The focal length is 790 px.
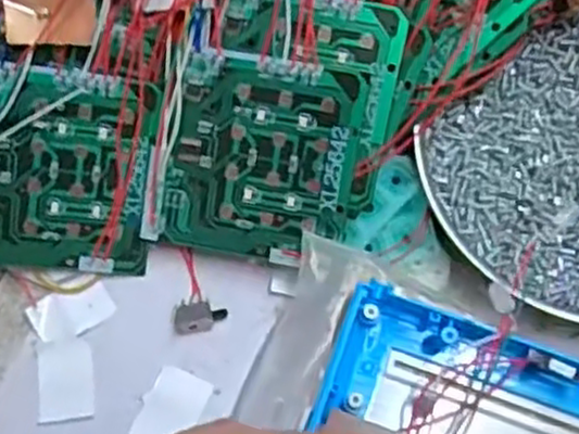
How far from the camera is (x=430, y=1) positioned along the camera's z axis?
0.28 meters

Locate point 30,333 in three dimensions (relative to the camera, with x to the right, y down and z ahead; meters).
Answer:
(-0.096, 0.043, 0.290)

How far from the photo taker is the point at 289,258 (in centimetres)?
29.0

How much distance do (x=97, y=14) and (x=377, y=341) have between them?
147mm

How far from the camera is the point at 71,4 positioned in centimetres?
26.9

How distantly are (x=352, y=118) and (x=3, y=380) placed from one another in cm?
15.8

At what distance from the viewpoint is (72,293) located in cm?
29.6

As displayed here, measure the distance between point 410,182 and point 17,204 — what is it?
14.3 centimetres

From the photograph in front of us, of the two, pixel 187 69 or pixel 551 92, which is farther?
pixel 551 92

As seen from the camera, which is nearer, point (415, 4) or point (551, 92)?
point (415, 4)

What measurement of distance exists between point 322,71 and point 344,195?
1.76 inches

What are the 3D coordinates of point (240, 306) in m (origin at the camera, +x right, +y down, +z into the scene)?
(-0.018, 0.033, 0.296)

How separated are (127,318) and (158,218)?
1.54 inches

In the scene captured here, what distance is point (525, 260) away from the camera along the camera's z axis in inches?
11.38

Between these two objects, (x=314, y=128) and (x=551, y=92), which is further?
(x=551, y=92)

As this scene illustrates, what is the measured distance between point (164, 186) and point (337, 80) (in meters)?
0.07

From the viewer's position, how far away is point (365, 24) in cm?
28.0

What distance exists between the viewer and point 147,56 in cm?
28.4

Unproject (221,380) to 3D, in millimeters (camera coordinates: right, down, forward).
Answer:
(-25, 60, 289)

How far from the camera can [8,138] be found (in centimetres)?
27.4

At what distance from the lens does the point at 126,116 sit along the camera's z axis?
285 millimetres
